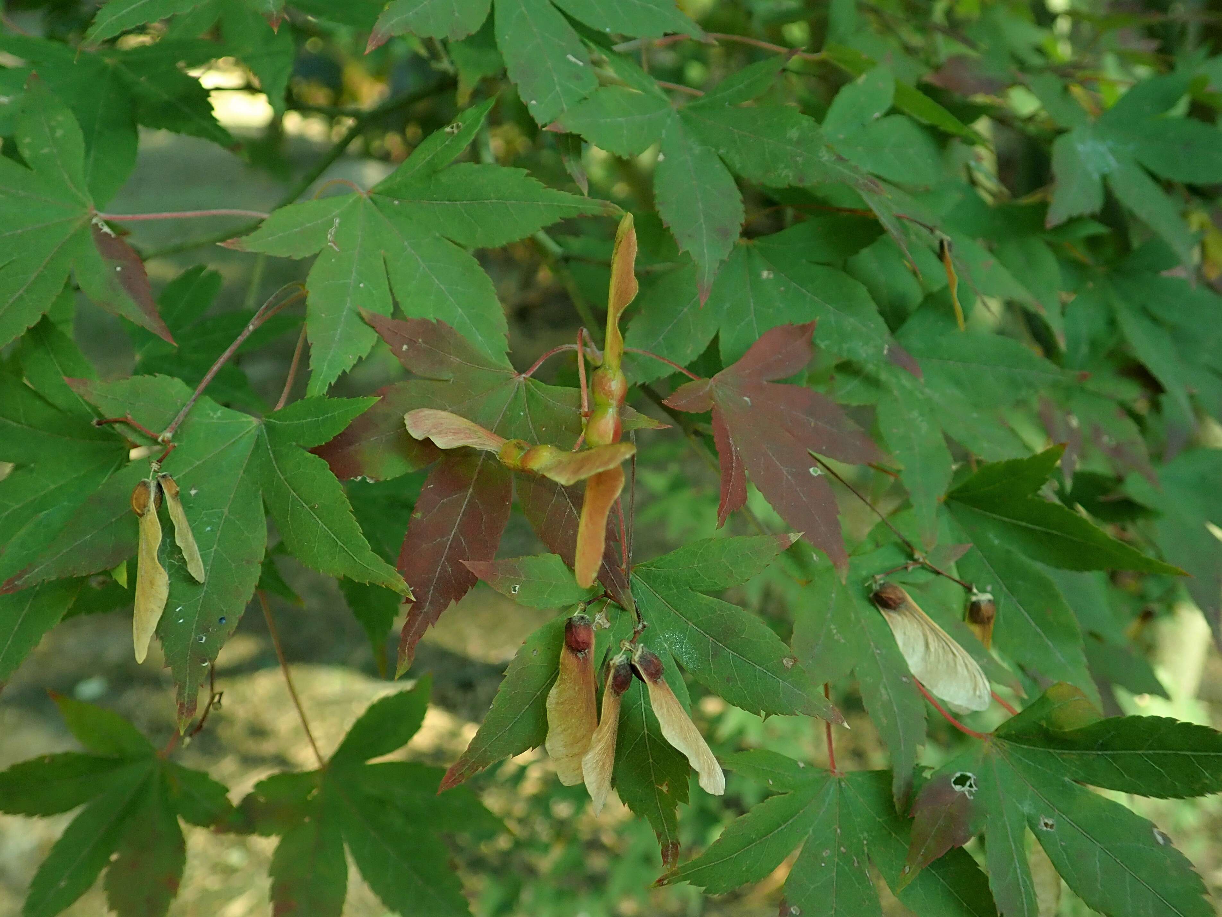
1. How long is the brown seed pod at pixel x=148, y=570 in actual size?
2.0 cm
2. How far are the reddish-purple maple leaf at pixel x=463, y=475 and the winged maple seed at pixel x=606, y=411 from each other?
2.0 cm
3. how long is the winged maple seed at pixel x=606, y=411
4.0 cm
